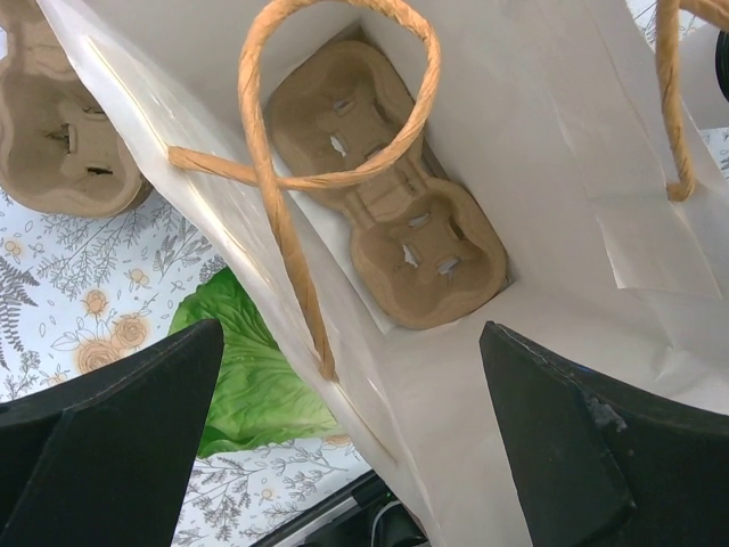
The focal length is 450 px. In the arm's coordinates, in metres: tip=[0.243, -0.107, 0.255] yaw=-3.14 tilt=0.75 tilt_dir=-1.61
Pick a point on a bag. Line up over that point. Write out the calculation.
Bag: at (548, 125)
Spot straight below the gripper: (342, 263)
Error right in the picture ≈ 0.075 m
Error up in the picture ≈ 0.073 m
Picture right, in the arm's axes = (cos(yaw), sin(yaw)) = (cos(-3.14), sin(-3.14)) = (-1.000, -0.002)
Picture up, in the arm's axes = (-sin(yaw), cos(yaw)) = (0.002, -1.000)
Move = error right * picture right + error up * picture up = 0.075 * (-1.000, -0.002) + 0.073 * (0.002, -1.000) = (-0.075, -0.073) m
Goal = tip + move = (0.243, -0.107) + (-0.075, -0.073) = (0.168, -0.180) m
Distance to move = sqrt((-0.075)^2 + (-0.073)^2) = 0.105 m
Lined up already (within 0.02 m)? 0.105 >= 0.02, so no
